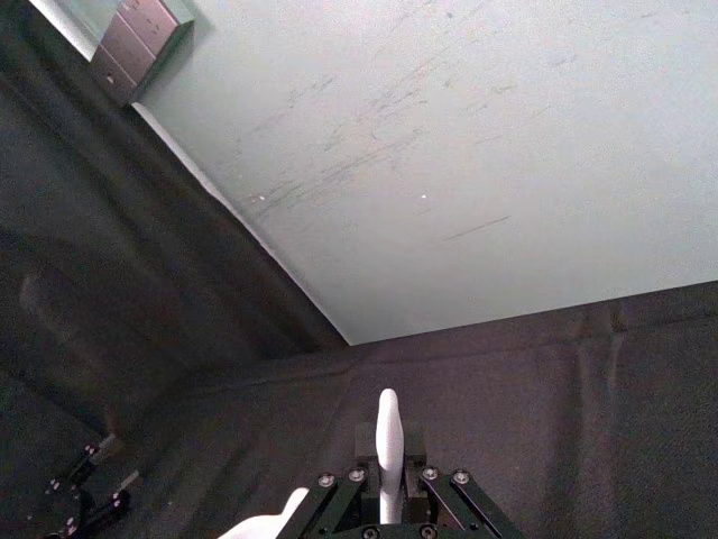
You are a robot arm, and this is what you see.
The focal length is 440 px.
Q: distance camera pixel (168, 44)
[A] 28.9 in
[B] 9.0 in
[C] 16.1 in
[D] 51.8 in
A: A
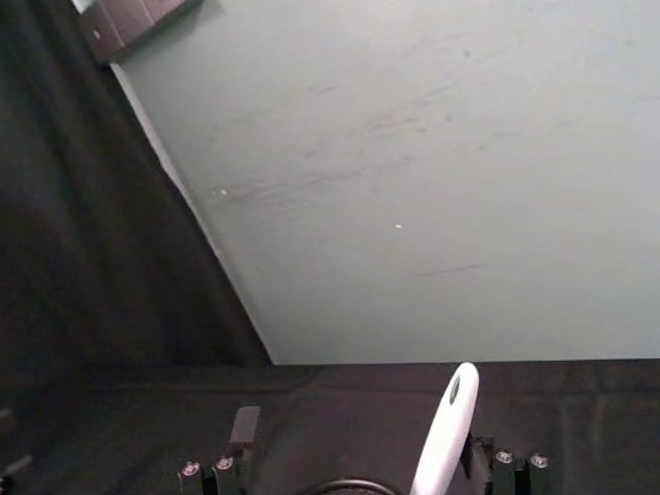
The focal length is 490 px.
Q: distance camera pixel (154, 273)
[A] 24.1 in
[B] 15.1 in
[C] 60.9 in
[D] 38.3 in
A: D
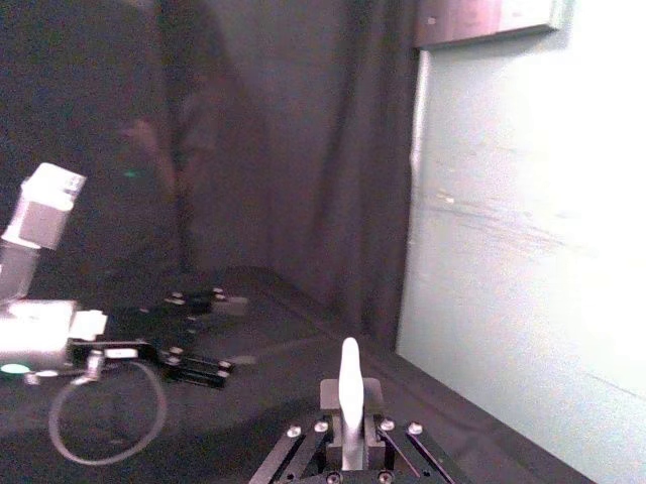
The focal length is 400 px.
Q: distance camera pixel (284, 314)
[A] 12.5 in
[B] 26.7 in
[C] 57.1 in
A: B
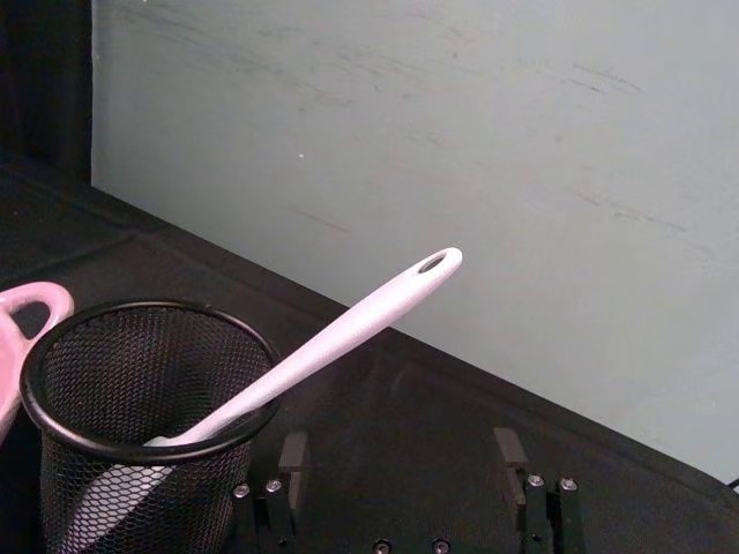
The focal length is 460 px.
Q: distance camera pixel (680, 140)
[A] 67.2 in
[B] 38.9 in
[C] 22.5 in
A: C
